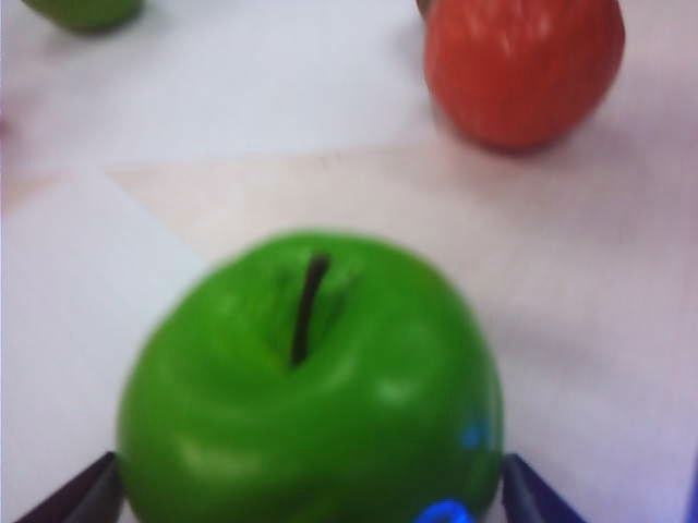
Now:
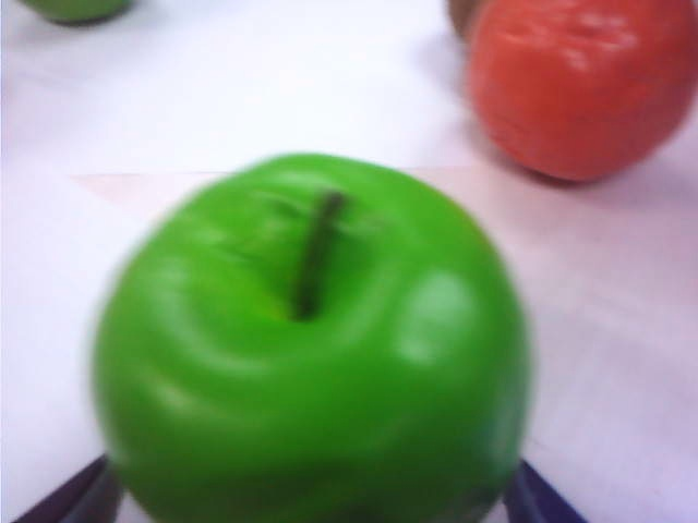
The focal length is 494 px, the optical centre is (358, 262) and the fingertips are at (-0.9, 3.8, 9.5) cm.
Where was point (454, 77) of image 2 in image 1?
[421, 61]
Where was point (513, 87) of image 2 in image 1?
[455, 72]
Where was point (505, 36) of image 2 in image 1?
[449, 28]
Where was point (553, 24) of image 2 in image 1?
[485, 16]
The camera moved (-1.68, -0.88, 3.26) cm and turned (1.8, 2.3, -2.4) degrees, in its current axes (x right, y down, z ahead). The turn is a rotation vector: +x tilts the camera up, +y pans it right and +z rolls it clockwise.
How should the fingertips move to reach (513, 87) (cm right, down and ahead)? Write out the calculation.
Match in image 1: (455, 72)
Lens distortion: small
Without the rotation = (455, 72) rotated by (-1.8, -2.3, 2.4) degrees = (441, 95)
Parallax in x = 441 - 513 = -72 px
Pixels from centre = 441 - 358 = 83 px
Depth = (focal length * move right - pixels from centre * move ahead) / parallax = (494 * (-1.68) - 83 * 3.26) / (-72) = (-829.92 - 270.58) / (-72) = -1100.5 / (-72) = 15.3 cm
Right of the camera = (x - centre x) * depth / focal length = (513 - 358) * 15.3 / 494 = 4.8 cm
Down from the camera = (y - centre y) * depth / focal length = (87 - 262) * 15.3 / 494 = -5.4 cm
Offset = (right, down, depth) - fingertips = (4.8, -5.4, 15.3) - (-0.9, 3.8, 9.5) = (5.7, -9.2, 5.8) cm
Between the fingers? no
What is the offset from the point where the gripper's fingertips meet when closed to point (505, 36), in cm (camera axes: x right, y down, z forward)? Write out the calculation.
Match in image 1: (449, 28)
Lens distortion: small
Without the rotation = (449, 28) rotated by (-1.8, -2.3, 2.4) degrees = (437, 52)
Parallax in x = 437 - 505 = -68 px
Pixels from centre = 437 - 358 = 79 px
Depth = (focal length * move right - pixels from centre * move ahead) / parallax = (494 * (-1.68) - 79 * 3.26) / (-68) = (-829.92 - 257.54) / (-68) = -1087.46 / (-68) = 16.0 cm
Right of the camera = (x - centre x) * depth / focal length = (505 - 358) * 16.0 / 494 = 4.8 cm
Down from the camera = (y - centre y) * depth / focal length = (36 - 262) * 16.0 / 494 = -7.3 cm
Offset = (right, down, depth) - fingertips = (4.8, -7.3, 16.0) - (-0.9, 3.8, 9.5) = (5.7, -11.1, 6.5) cm
Between the fingers? no
